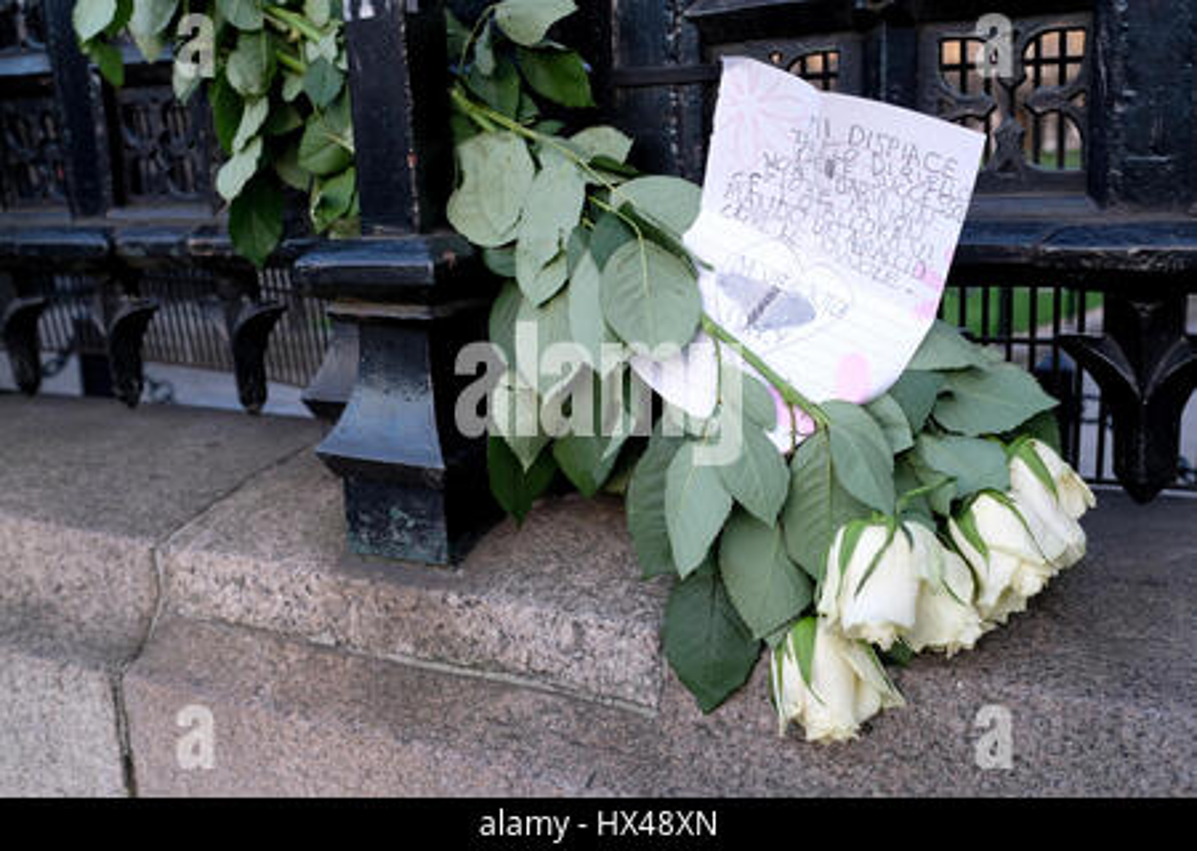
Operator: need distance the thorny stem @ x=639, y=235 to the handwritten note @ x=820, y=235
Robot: 10.5 centimeters
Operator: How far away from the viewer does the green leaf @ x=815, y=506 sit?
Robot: 85.0 centimeters
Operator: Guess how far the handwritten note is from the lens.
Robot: 92.6 centimeters
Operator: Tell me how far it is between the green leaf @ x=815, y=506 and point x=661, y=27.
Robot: 38.7 centimeters
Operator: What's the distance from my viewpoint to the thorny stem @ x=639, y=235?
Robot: 91.4 centimeters
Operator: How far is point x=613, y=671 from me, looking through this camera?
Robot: 92.5 centimeters
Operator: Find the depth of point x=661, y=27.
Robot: 107.1 centimeters
